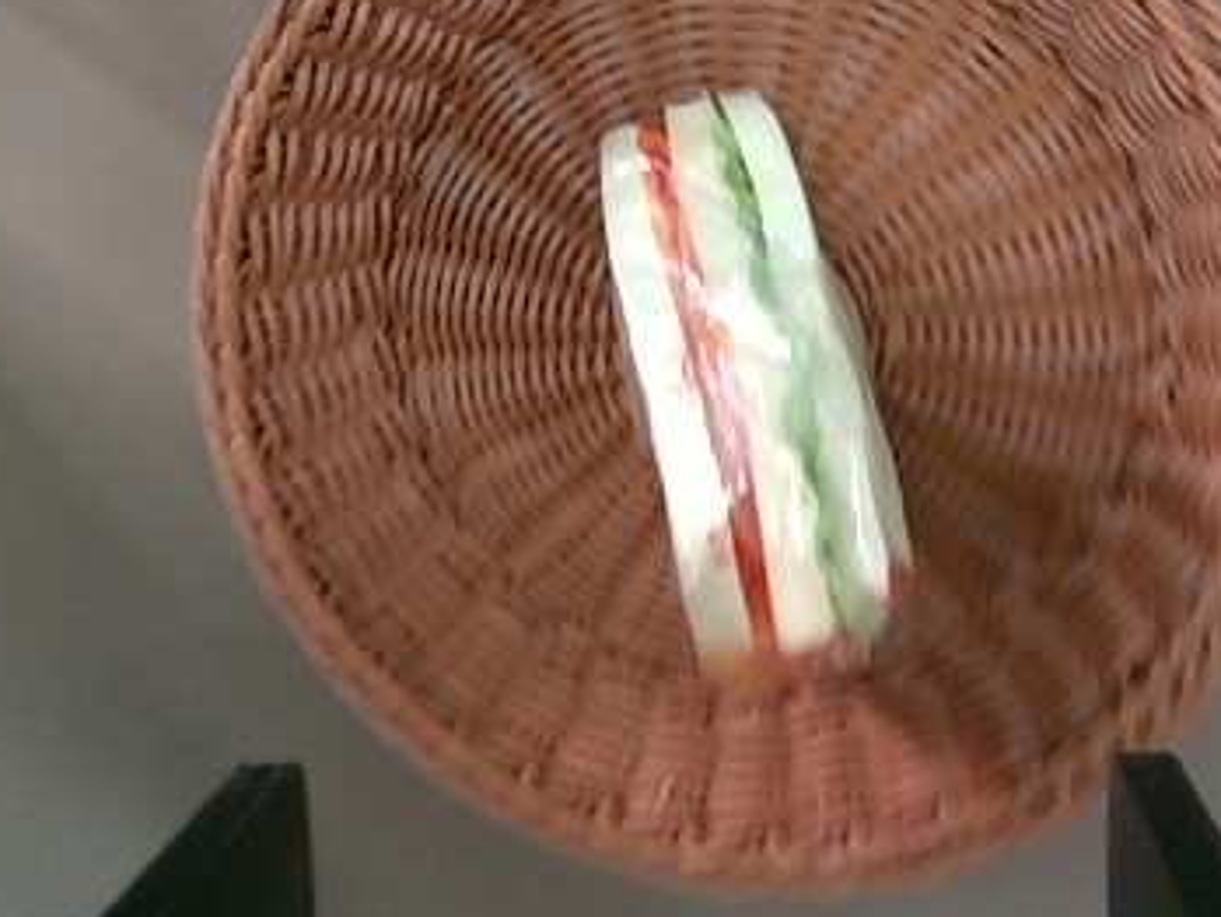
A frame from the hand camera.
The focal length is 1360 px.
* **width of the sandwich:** 5 cm.
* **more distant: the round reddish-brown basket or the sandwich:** The round reddish-brown basket.
